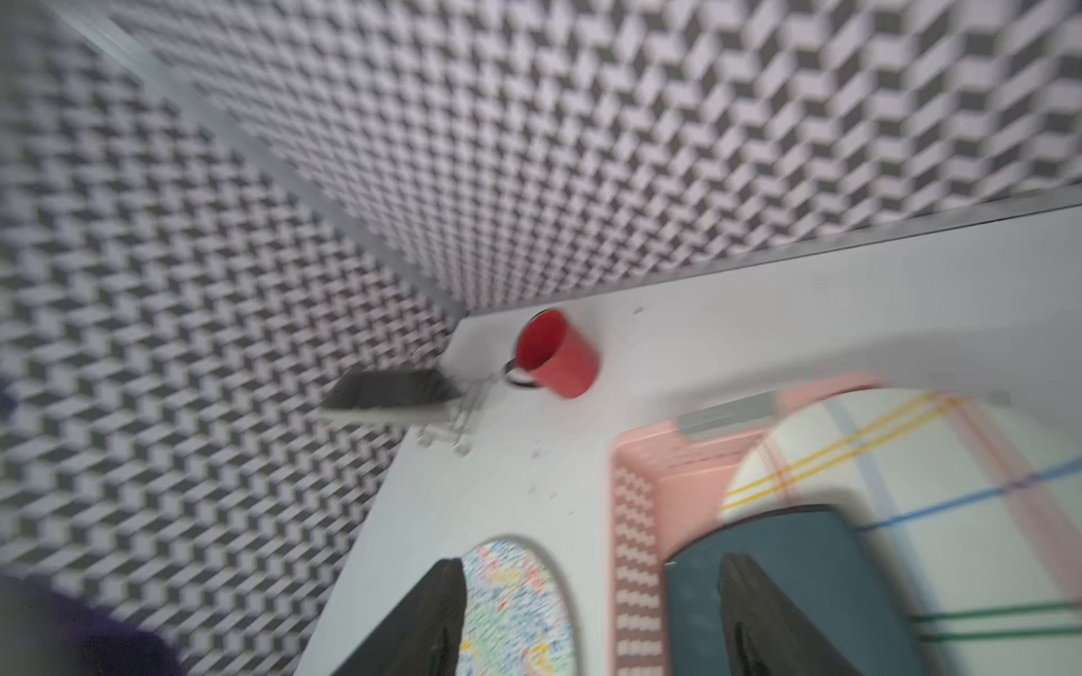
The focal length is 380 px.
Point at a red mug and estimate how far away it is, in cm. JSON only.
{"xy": [558, 357], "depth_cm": 45.6}
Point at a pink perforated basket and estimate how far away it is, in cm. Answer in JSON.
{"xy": [670, 470], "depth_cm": 35.4}
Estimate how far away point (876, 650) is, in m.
0.19
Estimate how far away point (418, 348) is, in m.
0.78
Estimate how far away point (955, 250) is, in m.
0.34
